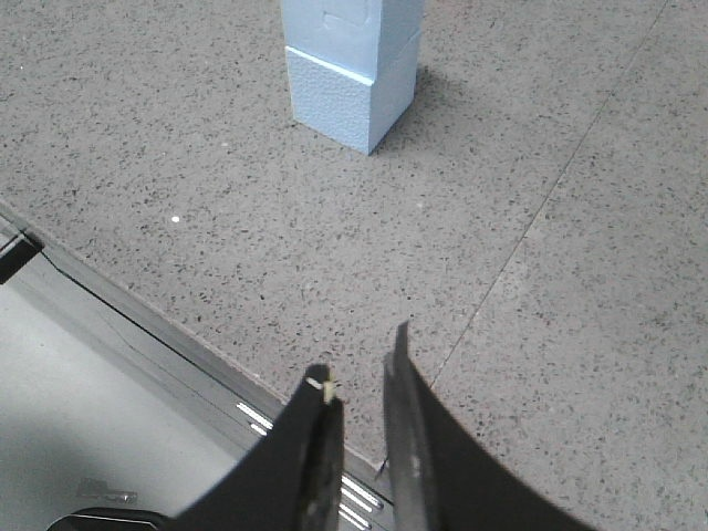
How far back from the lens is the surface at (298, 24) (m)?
0.302 meters

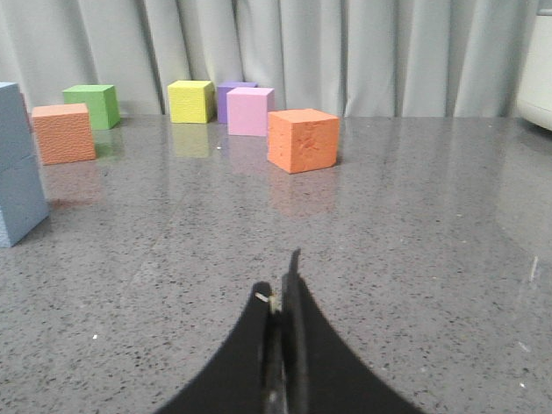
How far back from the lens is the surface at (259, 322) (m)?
0.091 meters

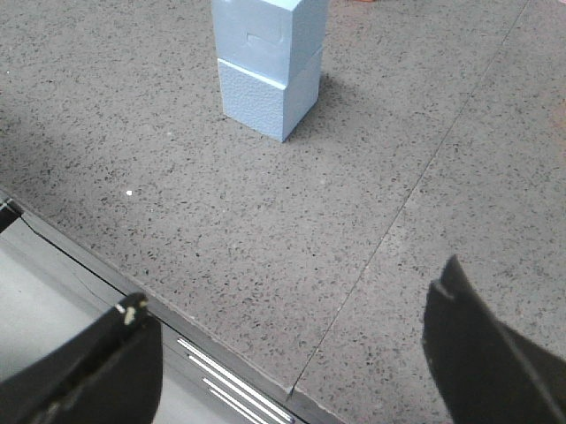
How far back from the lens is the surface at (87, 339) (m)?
0.088 meters

